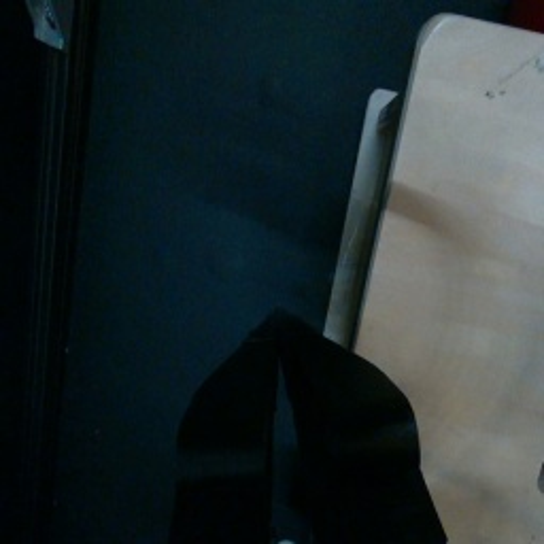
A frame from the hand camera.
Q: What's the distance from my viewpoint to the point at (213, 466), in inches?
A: around 2.7 in
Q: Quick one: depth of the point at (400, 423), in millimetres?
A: around 72 mm
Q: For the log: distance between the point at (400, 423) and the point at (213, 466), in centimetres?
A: around 4.1 cm
